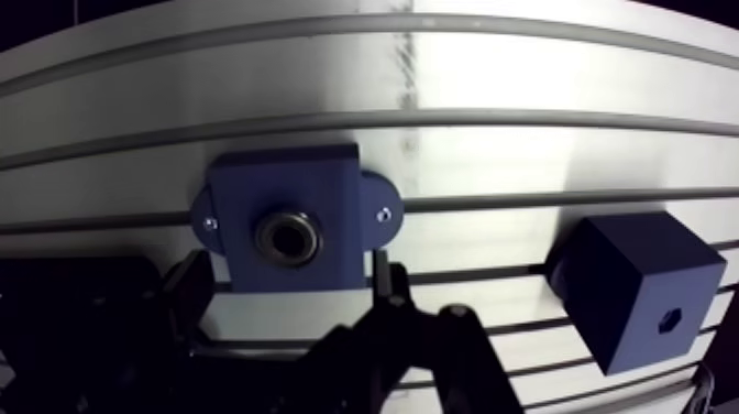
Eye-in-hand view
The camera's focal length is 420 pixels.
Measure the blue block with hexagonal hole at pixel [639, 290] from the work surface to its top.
70 millimeters
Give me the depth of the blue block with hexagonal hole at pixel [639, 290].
185 millimeters
